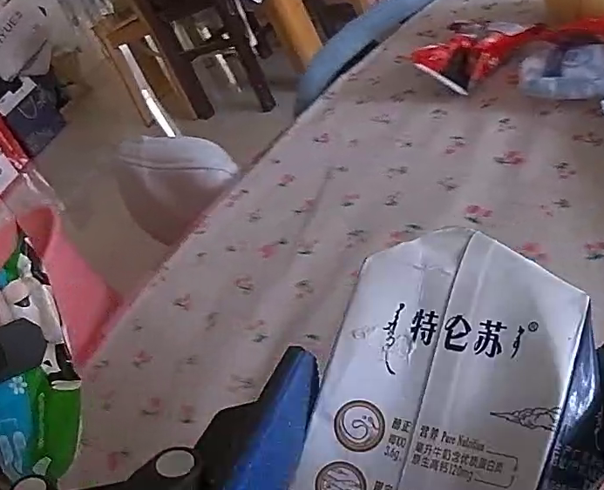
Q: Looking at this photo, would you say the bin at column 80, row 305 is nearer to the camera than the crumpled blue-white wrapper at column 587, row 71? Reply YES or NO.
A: NO
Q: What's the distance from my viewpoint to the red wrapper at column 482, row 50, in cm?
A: Roughly 32.4 cm
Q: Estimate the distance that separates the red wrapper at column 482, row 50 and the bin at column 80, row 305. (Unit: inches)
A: Roughly 13.4 in
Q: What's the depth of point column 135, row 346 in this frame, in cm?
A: Roughly 32.8 cm
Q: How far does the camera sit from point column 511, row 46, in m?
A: Roughly 0.343 m
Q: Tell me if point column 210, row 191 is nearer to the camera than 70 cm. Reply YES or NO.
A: YES
